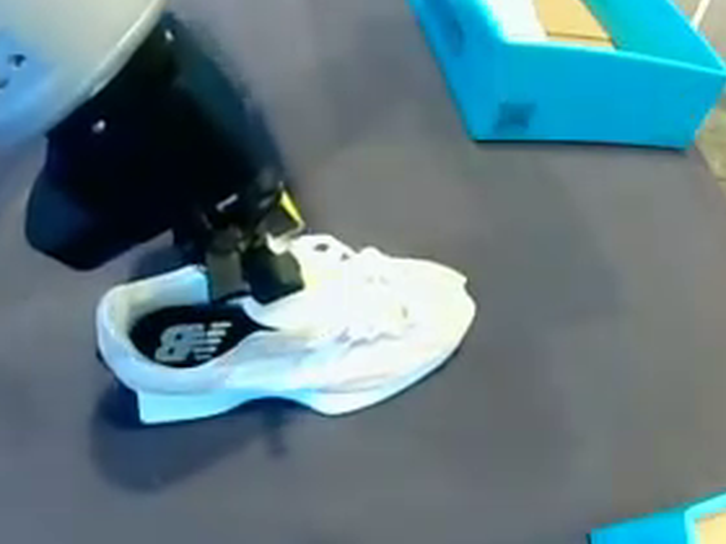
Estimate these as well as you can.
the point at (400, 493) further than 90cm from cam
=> nope
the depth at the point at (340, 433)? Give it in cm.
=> 41.6cm
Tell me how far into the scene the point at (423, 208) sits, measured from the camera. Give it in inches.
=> 21.0in
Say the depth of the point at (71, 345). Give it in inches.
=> 17.4in
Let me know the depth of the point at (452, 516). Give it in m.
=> 0.387m
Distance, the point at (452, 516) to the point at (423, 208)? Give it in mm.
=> 288mm
